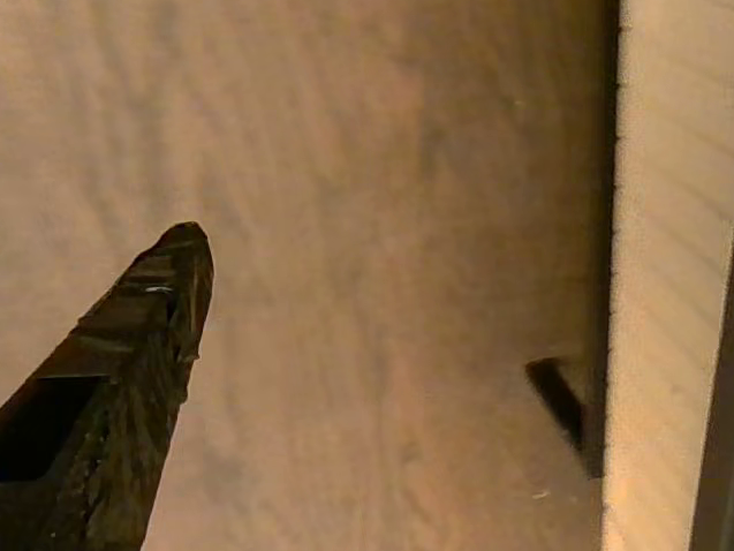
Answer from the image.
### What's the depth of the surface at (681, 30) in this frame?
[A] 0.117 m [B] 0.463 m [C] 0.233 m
[C]

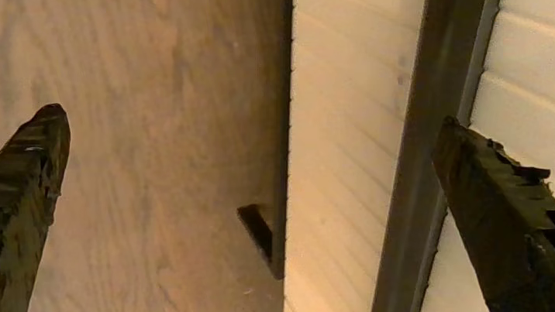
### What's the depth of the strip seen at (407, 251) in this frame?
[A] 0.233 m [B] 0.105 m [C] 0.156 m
[A]

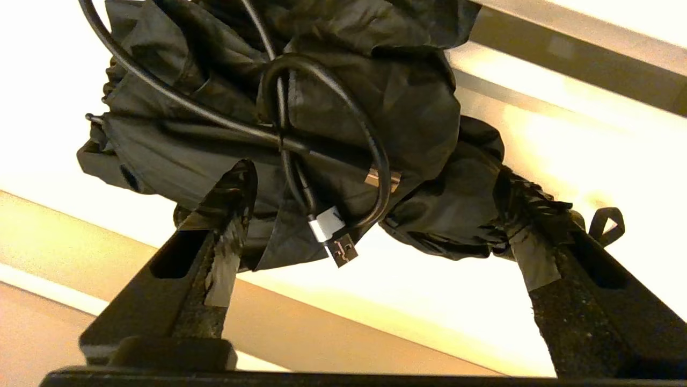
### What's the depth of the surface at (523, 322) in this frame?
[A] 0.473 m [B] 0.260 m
[B]

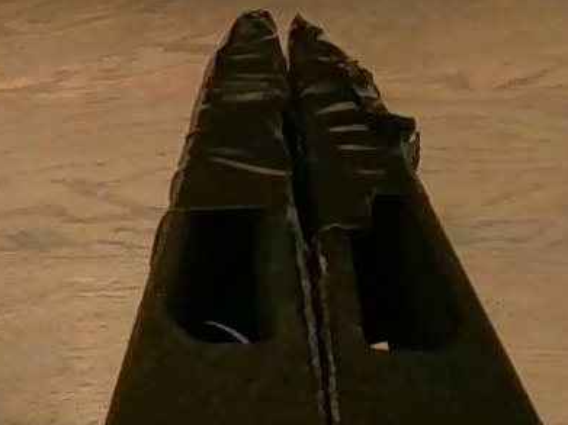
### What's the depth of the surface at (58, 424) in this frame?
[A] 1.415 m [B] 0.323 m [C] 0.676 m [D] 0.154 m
[C]

